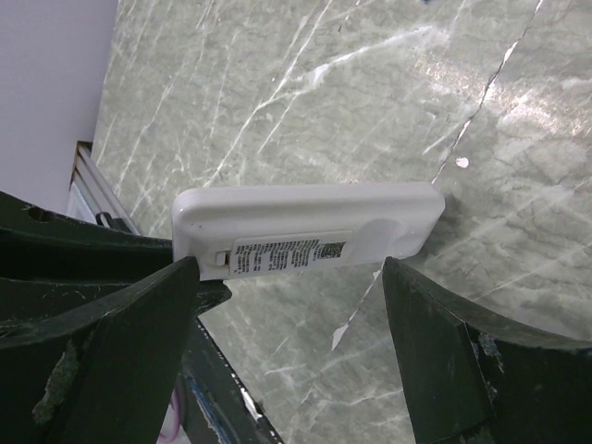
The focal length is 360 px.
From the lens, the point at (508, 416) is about 6 centimetres away.
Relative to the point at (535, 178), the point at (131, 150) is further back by 30 centimetres.
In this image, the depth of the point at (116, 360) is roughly 8 centimetres.
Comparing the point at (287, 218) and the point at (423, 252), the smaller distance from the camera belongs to the point at (287, 218).
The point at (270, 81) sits 29 centimetres from the camera.
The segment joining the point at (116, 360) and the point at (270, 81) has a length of 25 centimetres.
